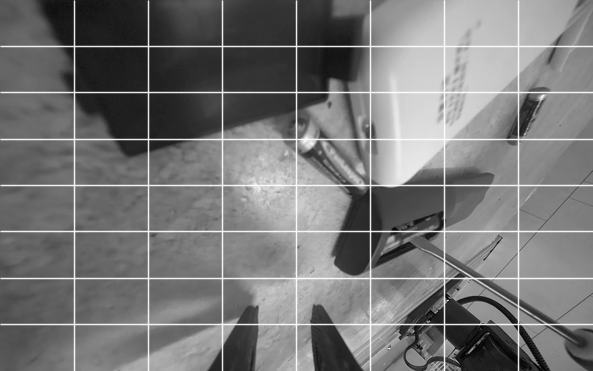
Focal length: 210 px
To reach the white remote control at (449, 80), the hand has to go right.
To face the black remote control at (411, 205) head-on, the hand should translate 6 cm right and 4 cm up.
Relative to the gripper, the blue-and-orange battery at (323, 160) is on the right.
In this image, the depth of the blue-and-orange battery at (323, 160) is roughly 6 cm.
